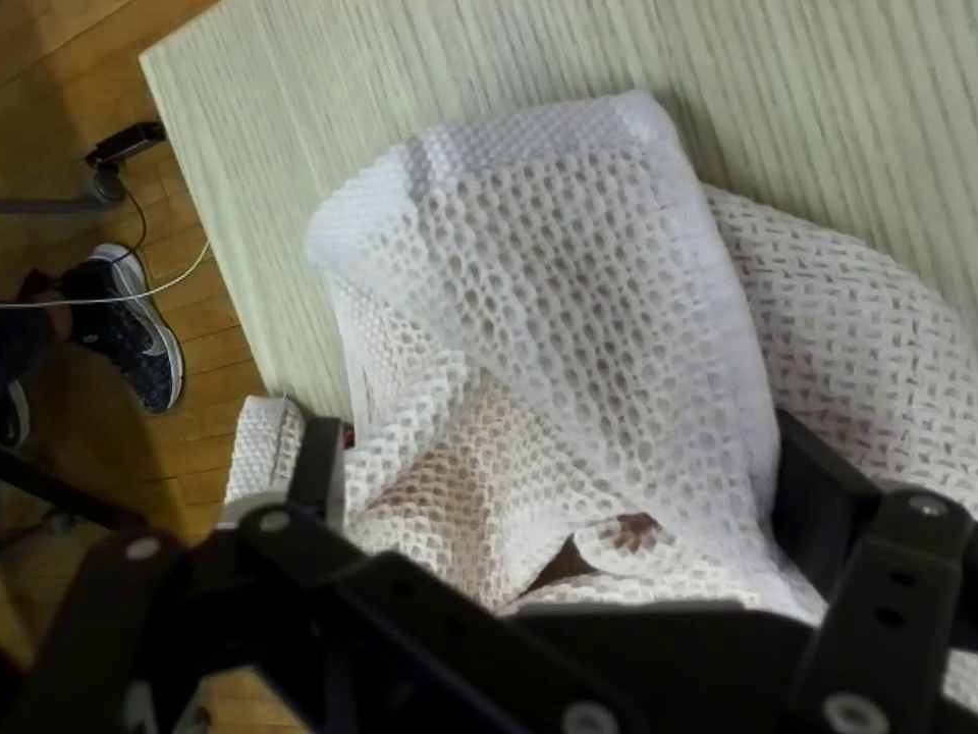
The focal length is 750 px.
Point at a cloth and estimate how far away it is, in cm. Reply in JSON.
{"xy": [589, 309], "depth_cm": 16.0}
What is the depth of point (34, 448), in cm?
165.5
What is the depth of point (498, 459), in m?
0.192
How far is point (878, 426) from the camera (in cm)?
16.3
